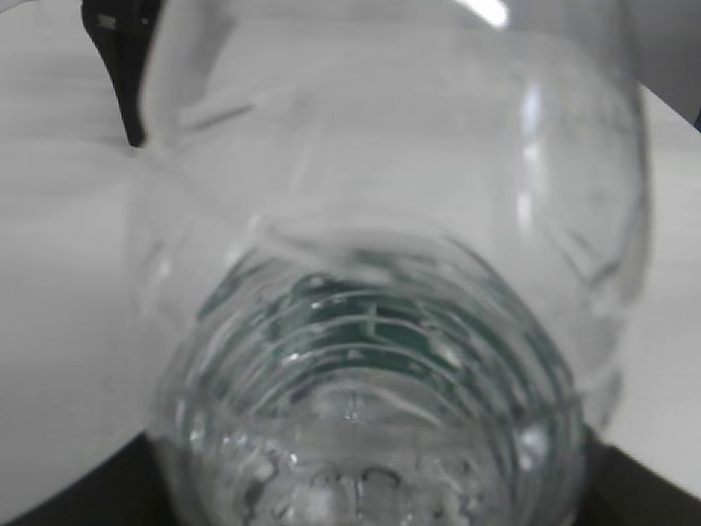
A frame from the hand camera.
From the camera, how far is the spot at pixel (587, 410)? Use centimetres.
19.8 cm
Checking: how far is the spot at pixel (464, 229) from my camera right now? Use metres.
0.277 m
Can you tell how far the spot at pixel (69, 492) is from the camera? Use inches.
2.9 in
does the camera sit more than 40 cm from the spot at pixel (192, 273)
No
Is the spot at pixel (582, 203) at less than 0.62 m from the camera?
Yes
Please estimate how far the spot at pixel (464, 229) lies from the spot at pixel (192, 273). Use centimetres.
13.6 cm
